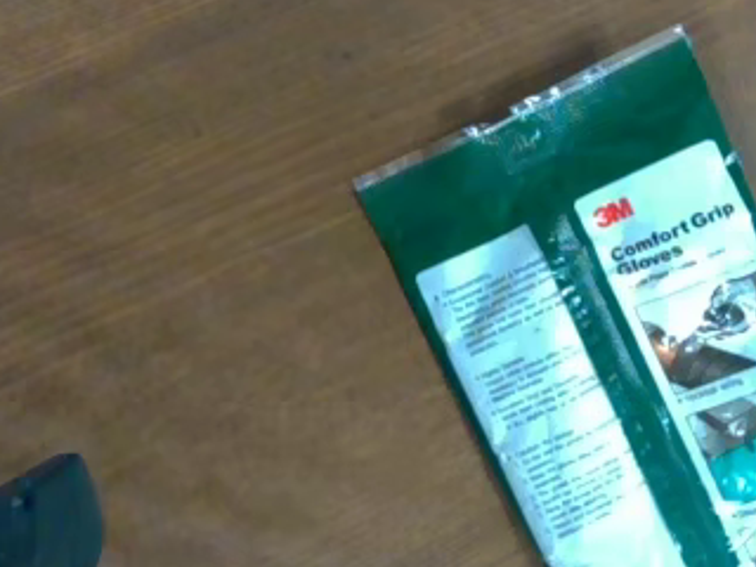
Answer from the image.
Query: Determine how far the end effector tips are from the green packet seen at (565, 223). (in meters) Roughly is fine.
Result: 0.21m
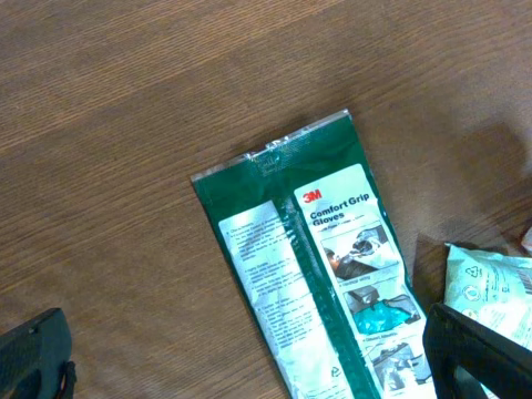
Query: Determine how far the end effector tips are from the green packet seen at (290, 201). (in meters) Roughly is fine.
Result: 0.21m
